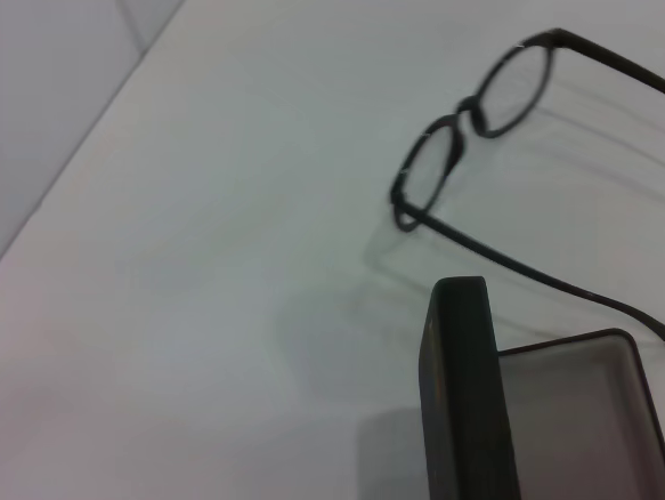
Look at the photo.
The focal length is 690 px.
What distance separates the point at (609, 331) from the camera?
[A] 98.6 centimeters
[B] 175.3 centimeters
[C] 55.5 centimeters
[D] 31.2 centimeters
D
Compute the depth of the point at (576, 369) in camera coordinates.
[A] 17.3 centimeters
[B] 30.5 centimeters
B
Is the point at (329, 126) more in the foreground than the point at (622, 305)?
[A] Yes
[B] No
B
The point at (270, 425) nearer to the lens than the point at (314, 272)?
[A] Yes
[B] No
A
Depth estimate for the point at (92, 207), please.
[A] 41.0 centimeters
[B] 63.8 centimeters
A
